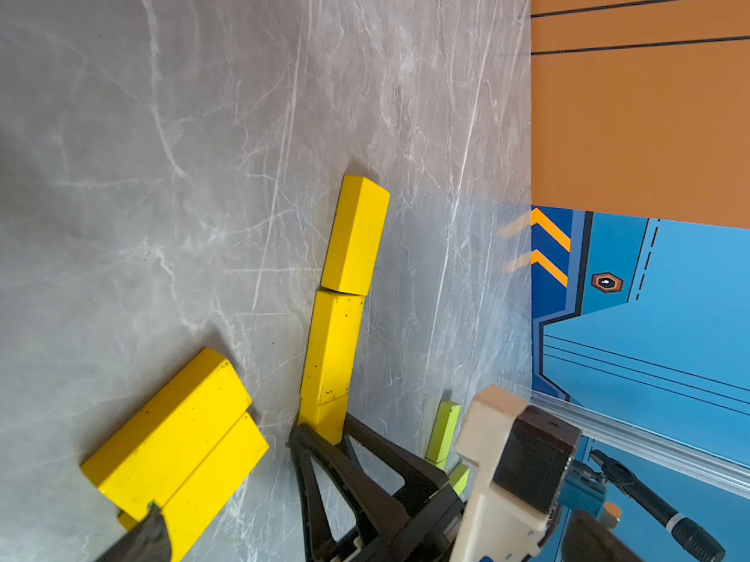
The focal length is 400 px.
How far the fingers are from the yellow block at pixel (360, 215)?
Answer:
It's 16.0 centimetres.
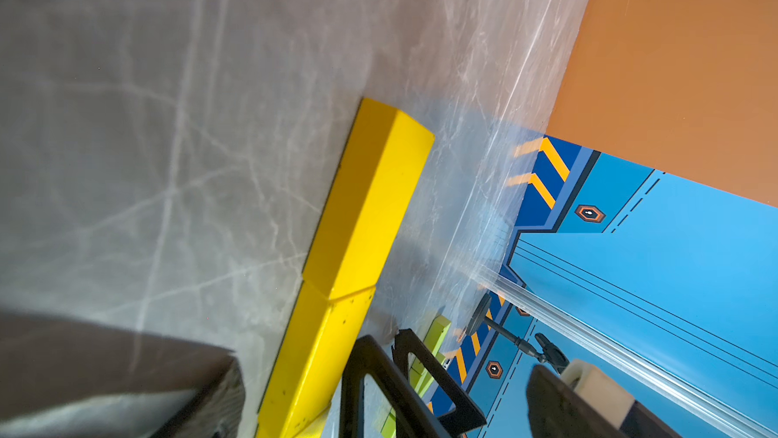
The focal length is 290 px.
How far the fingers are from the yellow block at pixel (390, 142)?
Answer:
It's 7.2 centimetres.
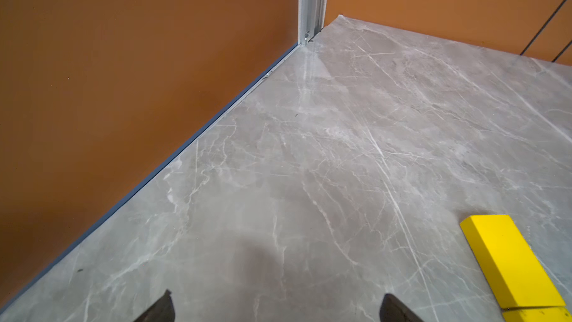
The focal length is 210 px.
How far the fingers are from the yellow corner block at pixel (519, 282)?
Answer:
It's 16.7 centimetres.
